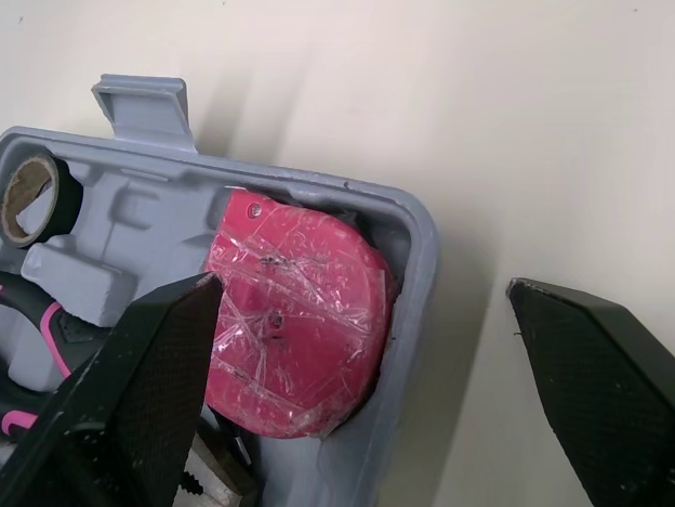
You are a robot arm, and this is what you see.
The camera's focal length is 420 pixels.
I need to know if point (x=558, y=438) is closer than 20 centimeters to the camera. Return a boolean.

true

the depth at the tape measure located at (x=292, y=311)? No need to be exact.

The depth is 11 centimeters.

Say which is nearer to the lens: point (x=247, y=198) or point (x=276, y=158).

Should be point (x=247, y=198).

Range to point (x=204, y=372)? No need to be exact.

The camera is 9 centimeters from point (x=204, y=372).

Quick one: depth of point (x=146, y=116)? No need to be exact.

Estimated at 14 centimeters.

